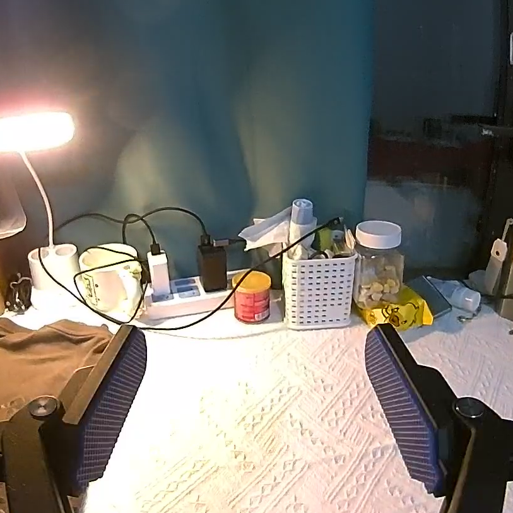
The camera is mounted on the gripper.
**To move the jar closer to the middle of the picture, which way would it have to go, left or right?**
left

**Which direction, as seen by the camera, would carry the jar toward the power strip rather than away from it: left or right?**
left

